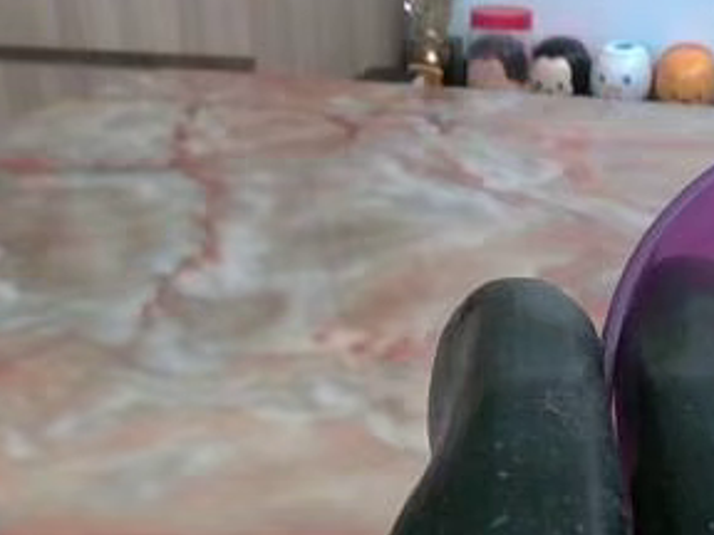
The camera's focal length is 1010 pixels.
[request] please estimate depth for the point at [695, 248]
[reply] Its depth is about 11.3 centimetres.
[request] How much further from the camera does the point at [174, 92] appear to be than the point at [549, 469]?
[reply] I'd say 90.9 centimetres.
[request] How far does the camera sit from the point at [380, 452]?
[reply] I'd estimate 40.4 centimetres.
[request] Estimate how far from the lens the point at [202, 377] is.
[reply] 46.7 centimetres, roughly.
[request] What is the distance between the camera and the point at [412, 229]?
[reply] Maybe 63.7 centimetres.
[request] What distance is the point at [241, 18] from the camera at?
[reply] Depth: 113.0 centimetres.
